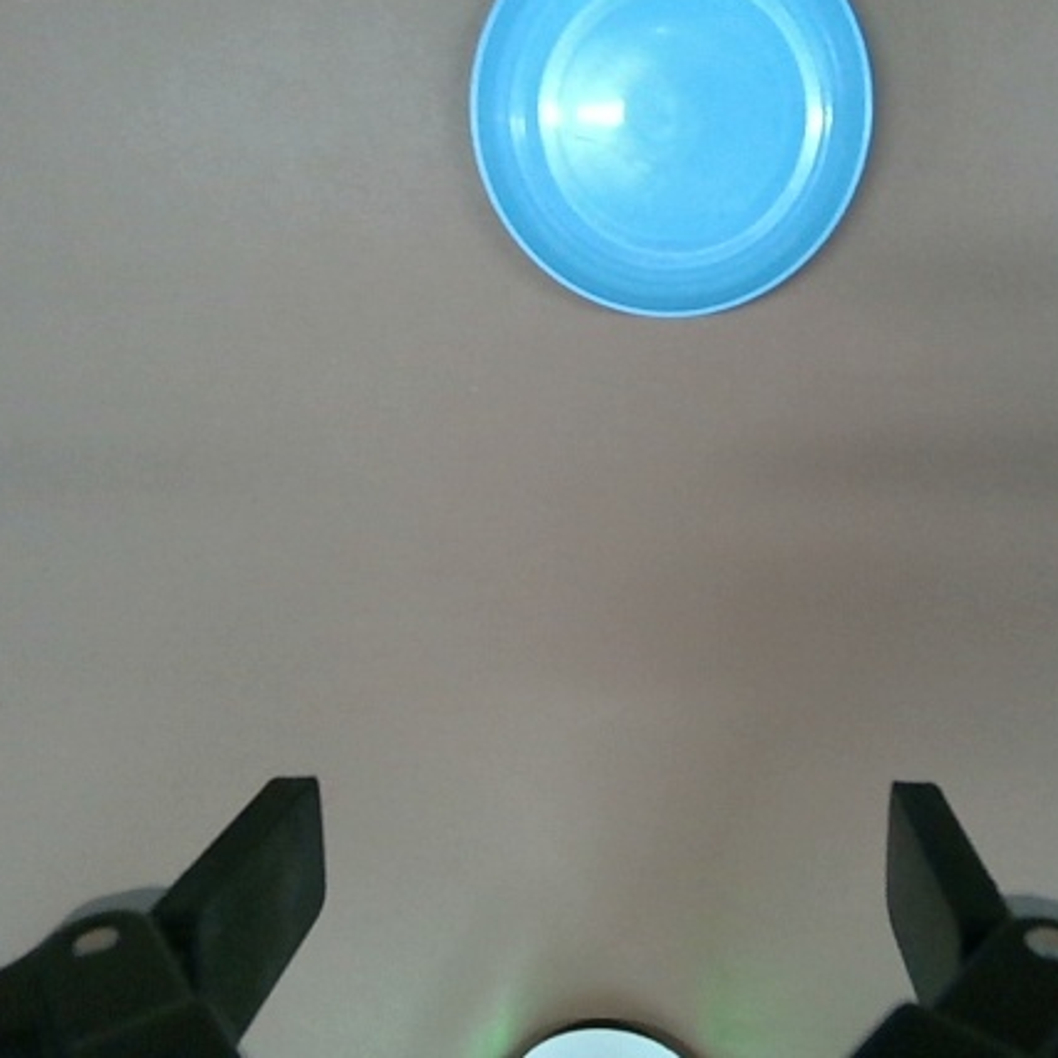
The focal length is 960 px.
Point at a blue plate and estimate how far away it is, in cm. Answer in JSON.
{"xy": [670, 90], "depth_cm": 49.0}
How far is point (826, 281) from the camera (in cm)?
52.0
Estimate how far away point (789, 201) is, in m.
0.497
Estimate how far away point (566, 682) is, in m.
0.599
